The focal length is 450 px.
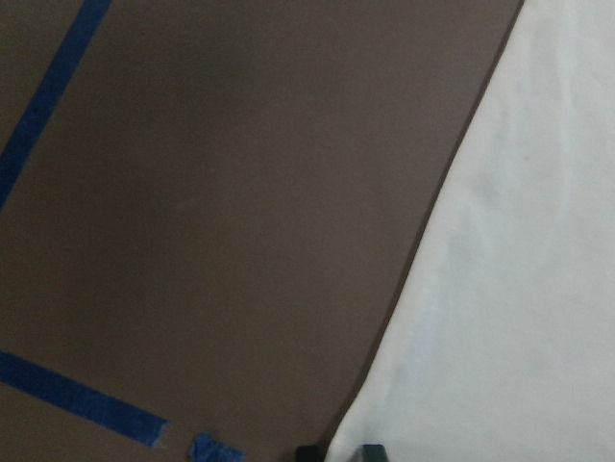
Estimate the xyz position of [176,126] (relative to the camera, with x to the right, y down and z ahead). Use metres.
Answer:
(-0.051, -0.041, 0.172)

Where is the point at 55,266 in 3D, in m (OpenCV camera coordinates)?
(-0.092, 0.012, 0.163)

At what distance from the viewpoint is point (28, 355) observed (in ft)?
0.518

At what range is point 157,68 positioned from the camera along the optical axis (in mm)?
176

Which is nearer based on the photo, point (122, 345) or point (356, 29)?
point (122, 345)

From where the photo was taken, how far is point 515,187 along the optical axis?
6.71 inches

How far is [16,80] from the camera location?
17.4cm

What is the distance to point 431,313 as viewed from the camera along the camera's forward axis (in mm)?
163

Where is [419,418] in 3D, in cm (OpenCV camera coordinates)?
(3.9, 6.5, 15.7)

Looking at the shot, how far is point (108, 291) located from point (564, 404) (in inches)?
6.63

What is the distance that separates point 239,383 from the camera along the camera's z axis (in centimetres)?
15.8

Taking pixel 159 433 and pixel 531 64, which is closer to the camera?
pixel 159 433

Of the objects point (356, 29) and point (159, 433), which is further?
point (356, 29)

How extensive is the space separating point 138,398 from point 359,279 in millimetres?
89

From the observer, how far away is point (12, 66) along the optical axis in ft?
0.572

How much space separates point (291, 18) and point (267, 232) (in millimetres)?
88

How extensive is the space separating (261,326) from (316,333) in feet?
0.065

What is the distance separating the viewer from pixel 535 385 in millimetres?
159

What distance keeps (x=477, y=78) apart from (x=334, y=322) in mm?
111

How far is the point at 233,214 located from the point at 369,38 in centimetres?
8.9

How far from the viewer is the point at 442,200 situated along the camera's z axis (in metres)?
0.170
